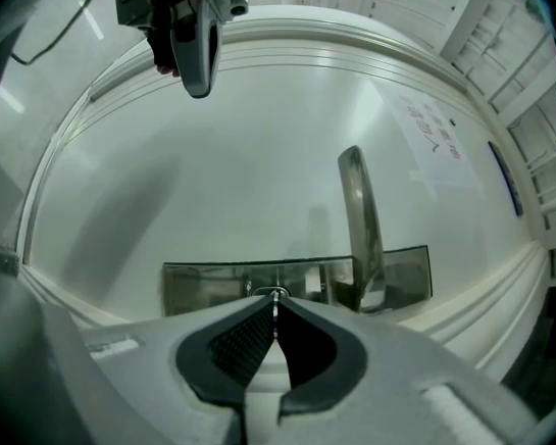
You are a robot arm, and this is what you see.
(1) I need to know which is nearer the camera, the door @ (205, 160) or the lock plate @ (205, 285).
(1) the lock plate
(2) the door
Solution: 1
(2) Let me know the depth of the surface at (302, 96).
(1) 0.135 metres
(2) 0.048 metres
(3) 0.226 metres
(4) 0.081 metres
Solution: 3
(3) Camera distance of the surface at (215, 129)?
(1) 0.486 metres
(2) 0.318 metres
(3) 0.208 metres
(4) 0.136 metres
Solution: 3
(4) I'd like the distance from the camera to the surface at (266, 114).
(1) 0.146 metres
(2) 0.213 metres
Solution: 2
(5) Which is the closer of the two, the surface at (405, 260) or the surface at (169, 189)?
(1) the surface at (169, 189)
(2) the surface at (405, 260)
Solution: 2
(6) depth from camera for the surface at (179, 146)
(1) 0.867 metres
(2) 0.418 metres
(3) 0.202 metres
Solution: 3
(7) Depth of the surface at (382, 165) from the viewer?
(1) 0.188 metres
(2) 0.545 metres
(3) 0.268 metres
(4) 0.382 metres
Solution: 1
